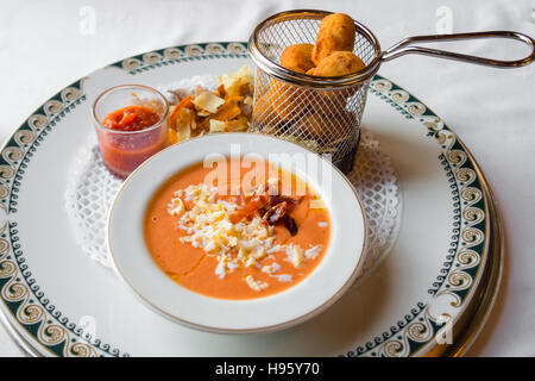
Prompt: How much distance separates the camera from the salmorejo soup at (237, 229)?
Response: ~497 millimetres

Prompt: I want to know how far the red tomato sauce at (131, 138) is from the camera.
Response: ~561 millimetres

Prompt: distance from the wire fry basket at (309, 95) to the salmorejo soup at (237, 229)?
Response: ~108 millimetres

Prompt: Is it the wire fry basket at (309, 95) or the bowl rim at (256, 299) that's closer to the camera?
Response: The bowl rim

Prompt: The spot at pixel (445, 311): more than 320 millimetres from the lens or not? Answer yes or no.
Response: Yes

